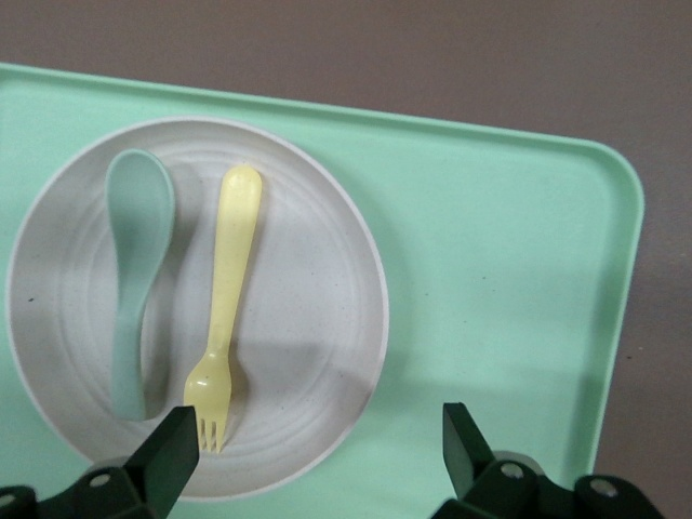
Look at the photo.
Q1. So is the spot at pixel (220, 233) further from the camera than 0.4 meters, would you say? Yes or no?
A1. no

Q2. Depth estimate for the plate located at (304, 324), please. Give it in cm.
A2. 23.1 centimeters

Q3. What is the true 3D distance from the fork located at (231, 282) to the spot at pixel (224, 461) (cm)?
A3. 10.3 centimeters

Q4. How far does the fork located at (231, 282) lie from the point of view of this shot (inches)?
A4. 8.8 inches

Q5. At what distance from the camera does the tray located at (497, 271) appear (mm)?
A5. 226 millimeters

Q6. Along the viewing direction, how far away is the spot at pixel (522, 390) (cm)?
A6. 22.9 centimeters

